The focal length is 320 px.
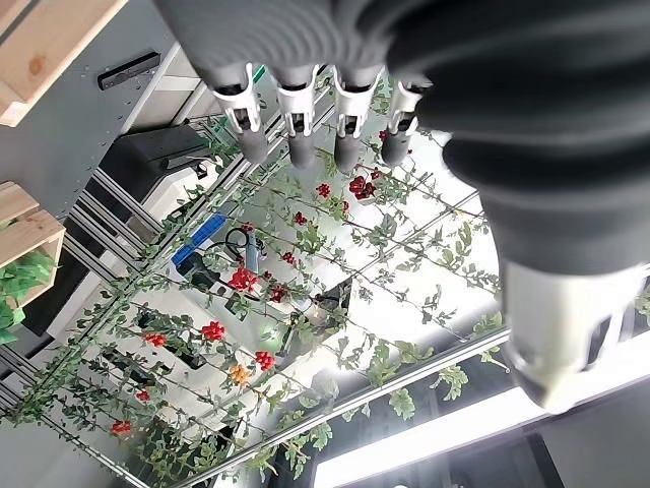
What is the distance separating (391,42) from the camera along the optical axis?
0.063 m

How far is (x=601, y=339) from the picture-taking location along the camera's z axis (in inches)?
3.87

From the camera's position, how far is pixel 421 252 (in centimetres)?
103.5

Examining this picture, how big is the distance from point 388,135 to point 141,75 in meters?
0.603

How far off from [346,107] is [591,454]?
2188 mm

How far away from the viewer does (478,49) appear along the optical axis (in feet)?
0.171

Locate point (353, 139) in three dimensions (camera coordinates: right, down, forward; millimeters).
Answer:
(11, -64, 167)

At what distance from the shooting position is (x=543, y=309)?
0.089 m

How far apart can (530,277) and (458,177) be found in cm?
3.2

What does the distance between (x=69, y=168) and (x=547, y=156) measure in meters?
0.833

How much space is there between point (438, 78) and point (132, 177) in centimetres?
166.9

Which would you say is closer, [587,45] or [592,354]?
[587,45]

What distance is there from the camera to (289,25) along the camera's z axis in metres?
0.064

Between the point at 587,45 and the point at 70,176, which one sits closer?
the point at 587,45

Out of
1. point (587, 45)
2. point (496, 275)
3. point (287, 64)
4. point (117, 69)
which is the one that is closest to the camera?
point (587, 45)

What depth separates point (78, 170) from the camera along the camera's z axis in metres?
0.676

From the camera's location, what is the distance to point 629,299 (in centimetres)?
8.7

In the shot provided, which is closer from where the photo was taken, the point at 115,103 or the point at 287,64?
the point at 287,64

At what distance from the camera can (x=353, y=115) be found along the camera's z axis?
14.8 centimetres

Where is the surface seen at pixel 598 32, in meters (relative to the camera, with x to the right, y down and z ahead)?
(0.042, -0.036, 0.049)

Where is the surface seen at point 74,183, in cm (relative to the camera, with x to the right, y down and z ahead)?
(-56.2, -17.2, 70.0)

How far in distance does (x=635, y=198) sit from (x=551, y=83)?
0.097 feet

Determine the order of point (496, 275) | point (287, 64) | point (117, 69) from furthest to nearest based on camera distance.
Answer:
point (496, 275) → point (117, 69) → point (287, 64)
